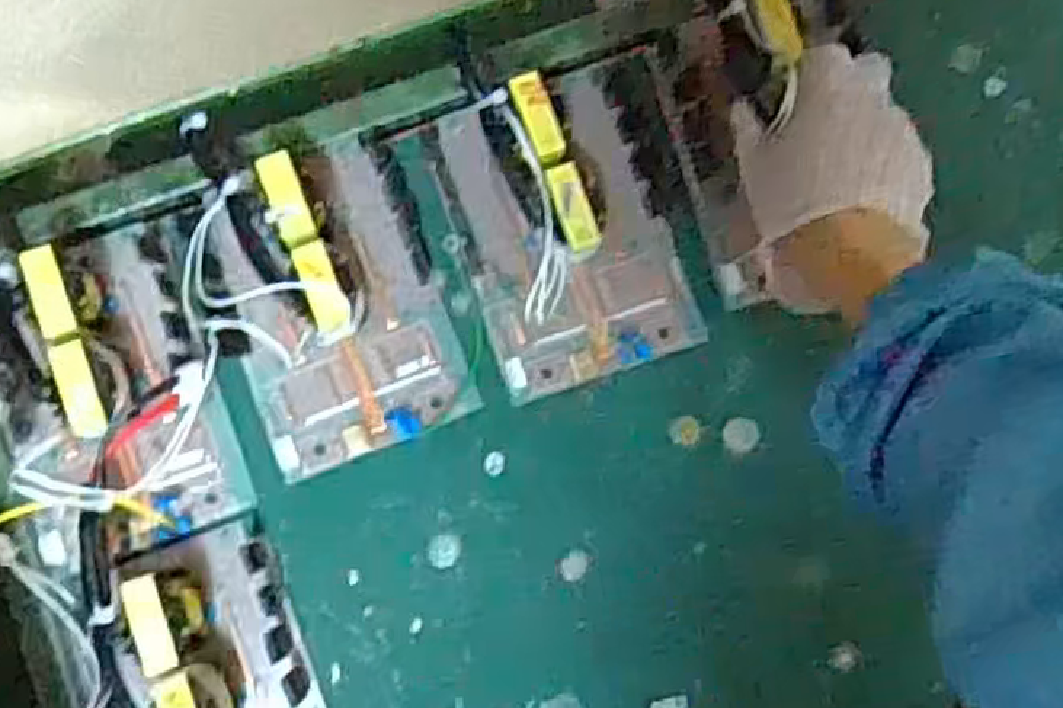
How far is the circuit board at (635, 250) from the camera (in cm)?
57.6
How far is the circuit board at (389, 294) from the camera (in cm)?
56.7
